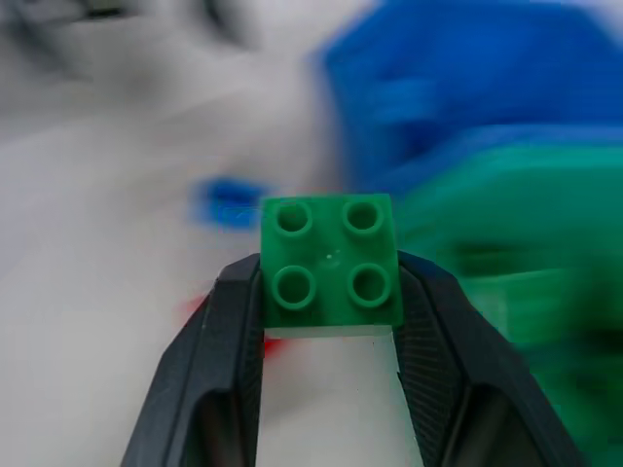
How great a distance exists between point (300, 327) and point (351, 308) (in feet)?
0.04

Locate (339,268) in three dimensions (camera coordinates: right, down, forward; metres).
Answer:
(0.007, 0.008, 0.084)

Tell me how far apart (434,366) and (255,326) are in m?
0.03

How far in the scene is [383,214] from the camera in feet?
0.29

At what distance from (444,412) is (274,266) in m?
0.04

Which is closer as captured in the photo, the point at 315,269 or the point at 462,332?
the point at 462,332

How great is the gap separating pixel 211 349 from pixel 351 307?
0.03 metres

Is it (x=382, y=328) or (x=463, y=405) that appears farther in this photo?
(x=382, y=328)

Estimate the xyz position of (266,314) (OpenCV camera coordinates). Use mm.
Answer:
(-8, 17, 82)

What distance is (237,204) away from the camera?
8.43 inches

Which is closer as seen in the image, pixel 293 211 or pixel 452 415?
pixel 452 415

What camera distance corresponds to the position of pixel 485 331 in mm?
63

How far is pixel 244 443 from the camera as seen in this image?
6.5 cm

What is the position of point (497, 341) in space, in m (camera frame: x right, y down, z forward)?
(0.031, 0.018, 0.062)

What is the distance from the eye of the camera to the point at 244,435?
6.4 centimetres

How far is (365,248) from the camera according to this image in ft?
0.28

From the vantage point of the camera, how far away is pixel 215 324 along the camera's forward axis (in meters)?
0.07

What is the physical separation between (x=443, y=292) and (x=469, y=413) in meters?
0.02

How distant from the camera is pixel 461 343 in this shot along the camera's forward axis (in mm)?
60

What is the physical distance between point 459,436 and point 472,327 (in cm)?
1.7

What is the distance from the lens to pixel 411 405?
0.08 meters
